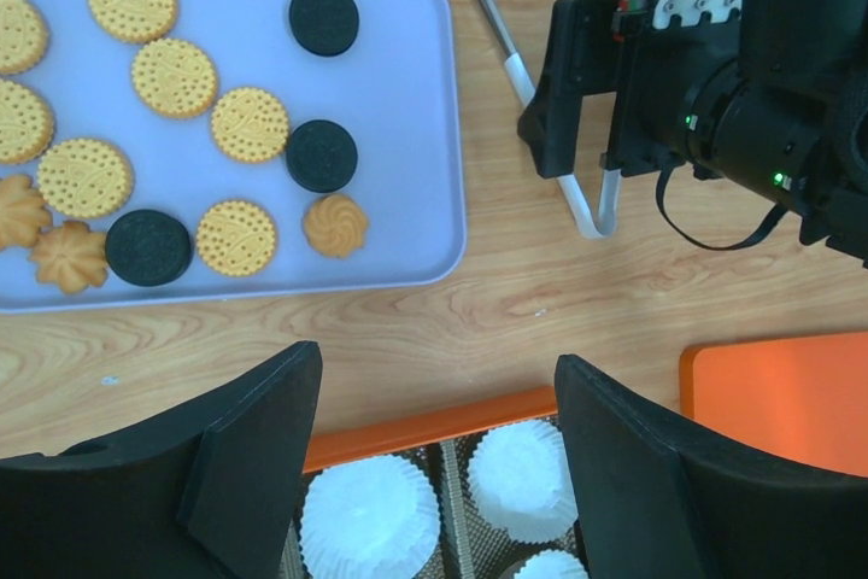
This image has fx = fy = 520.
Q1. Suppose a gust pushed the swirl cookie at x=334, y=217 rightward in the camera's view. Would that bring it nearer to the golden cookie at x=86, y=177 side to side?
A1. No.

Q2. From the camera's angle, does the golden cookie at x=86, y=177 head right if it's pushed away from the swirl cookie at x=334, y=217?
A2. No.

